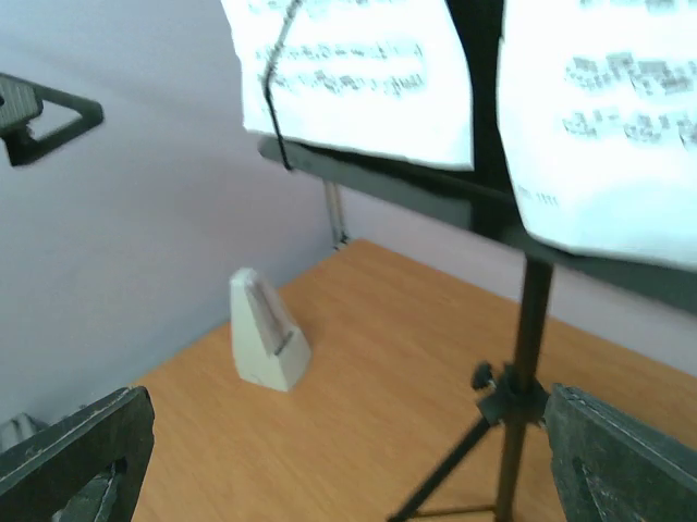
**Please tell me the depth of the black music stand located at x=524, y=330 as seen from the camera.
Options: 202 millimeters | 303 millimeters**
303 millimeters

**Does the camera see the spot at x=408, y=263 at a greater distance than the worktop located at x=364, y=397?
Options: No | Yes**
Yes

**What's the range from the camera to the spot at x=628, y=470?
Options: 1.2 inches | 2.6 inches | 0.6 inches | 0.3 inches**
2.6 inches

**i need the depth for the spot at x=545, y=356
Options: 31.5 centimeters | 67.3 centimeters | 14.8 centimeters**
67.3 centimeters

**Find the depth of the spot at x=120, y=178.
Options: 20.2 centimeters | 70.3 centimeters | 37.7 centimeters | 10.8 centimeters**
70.3 centimeters

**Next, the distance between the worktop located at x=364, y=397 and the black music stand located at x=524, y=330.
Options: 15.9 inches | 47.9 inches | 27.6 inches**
15.9 inches

